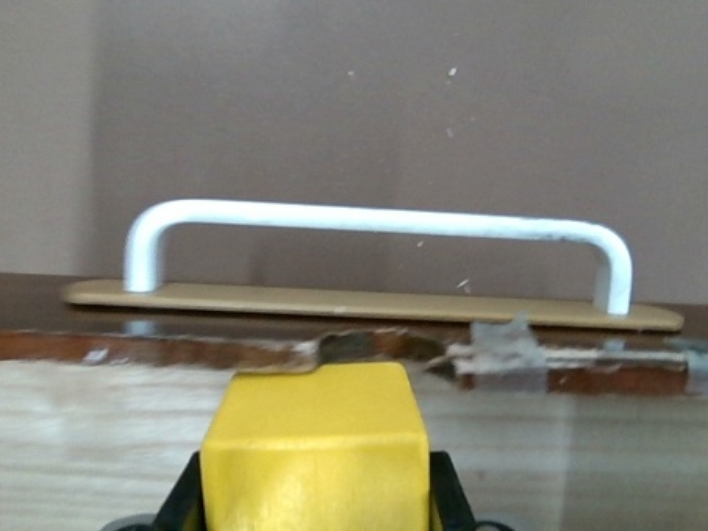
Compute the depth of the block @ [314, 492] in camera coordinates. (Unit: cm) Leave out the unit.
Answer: 12.9
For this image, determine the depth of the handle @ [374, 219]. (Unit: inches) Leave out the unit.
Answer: 7.6
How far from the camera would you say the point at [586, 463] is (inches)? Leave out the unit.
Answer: 9.5
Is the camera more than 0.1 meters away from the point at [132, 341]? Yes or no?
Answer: Yes.
